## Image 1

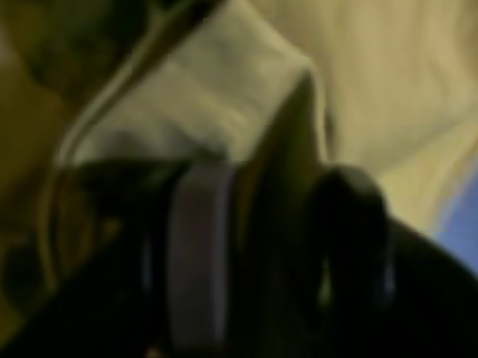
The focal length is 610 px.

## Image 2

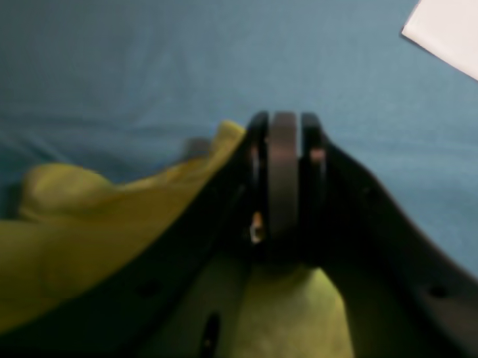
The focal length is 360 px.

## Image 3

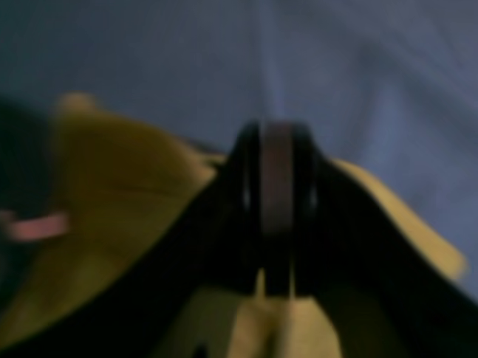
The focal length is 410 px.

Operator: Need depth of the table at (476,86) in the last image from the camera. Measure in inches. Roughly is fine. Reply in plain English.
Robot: Close to 10 inches.
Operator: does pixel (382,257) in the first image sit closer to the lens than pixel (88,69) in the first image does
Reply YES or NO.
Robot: YES
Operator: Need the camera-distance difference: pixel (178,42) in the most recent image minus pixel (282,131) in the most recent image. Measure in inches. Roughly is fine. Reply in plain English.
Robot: by 8 inches
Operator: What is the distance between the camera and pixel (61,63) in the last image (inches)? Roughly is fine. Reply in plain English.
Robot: It's roughly 12 inches from the lens.
